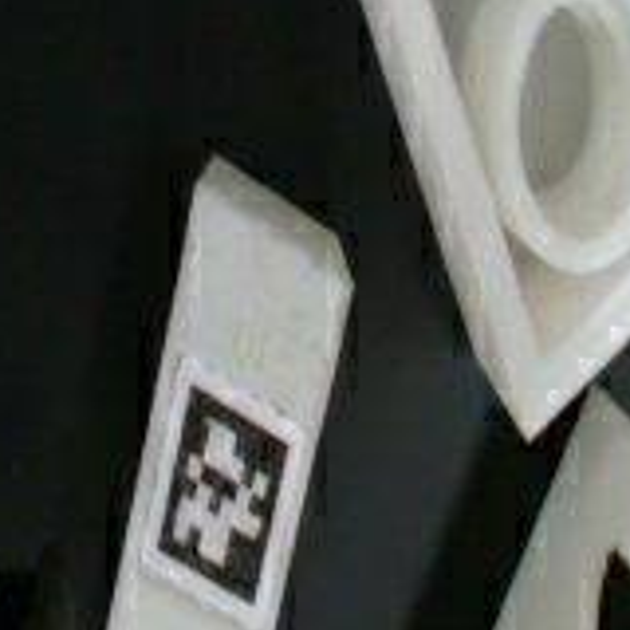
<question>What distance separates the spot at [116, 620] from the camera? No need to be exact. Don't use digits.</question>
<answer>Five inches</answer>
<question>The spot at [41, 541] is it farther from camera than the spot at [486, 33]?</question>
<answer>Yep</answer>
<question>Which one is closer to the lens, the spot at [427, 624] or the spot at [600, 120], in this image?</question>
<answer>The spot at [600, 120]</answer>
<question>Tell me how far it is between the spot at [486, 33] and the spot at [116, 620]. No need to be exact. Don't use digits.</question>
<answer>Four inches</answer>
